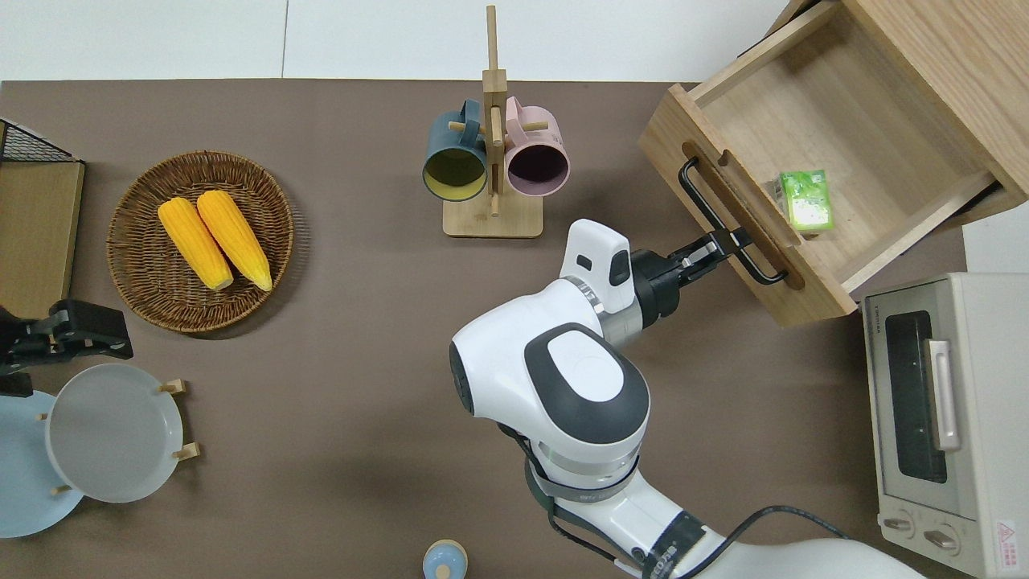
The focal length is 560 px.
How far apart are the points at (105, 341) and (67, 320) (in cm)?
4.5
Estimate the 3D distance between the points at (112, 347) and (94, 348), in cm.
2.3
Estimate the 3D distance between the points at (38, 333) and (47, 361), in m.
0.032
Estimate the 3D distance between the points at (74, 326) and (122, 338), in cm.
5.0
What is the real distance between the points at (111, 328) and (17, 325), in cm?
6.6
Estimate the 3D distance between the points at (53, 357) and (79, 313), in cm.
4.5
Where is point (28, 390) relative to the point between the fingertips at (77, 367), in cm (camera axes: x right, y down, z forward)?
-3.7, 2.0, -1.0
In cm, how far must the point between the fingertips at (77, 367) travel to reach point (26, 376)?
4.3
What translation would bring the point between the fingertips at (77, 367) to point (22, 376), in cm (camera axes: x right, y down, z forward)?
-4.2, 0.7, -1.1
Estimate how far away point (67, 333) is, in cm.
42.7
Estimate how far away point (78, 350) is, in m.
0.461
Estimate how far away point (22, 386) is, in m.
0.504
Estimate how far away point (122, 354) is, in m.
0.508
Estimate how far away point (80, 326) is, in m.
0.432
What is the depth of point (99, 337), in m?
0.455
